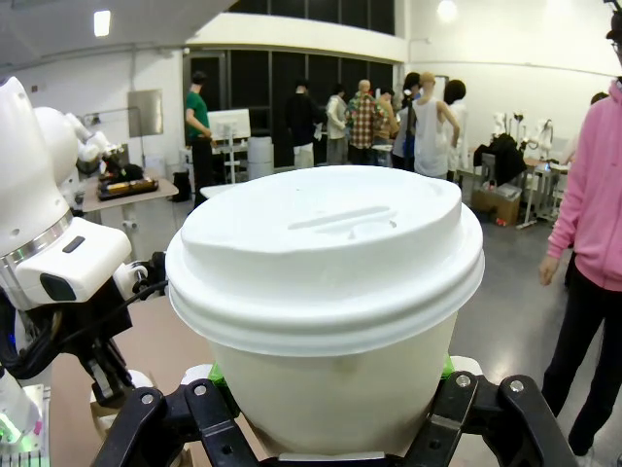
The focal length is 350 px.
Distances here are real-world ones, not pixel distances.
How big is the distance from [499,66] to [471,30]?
37.43 inches

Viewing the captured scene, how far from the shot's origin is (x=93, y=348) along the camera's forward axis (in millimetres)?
255

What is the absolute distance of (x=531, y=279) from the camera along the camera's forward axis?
108.21 inches

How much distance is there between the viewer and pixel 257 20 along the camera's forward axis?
18.319 feet

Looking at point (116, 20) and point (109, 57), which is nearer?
point (116, 20)

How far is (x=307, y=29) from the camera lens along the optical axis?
605.8 cm

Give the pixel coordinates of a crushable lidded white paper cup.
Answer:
(326, 293)

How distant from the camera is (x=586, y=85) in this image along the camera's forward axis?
4.022 m

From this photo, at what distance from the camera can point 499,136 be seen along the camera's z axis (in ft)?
13.069

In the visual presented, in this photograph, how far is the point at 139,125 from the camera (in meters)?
5.442

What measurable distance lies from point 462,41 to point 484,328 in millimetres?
6060

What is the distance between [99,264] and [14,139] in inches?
4.40

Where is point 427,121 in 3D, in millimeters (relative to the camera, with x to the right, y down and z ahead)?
(1036, -1069, 2923)

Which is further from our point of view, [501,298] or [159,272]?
[501,298]

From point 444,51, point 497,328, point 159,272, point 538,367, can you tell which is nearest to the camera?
point 159,272

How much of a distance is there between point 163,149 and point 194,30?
2.211 metres

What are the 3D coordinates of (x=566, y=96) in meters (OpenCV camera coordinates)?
(4.216, -2.381, 4.404)

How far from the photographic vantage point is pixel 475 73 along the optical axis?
575.2 centimetres
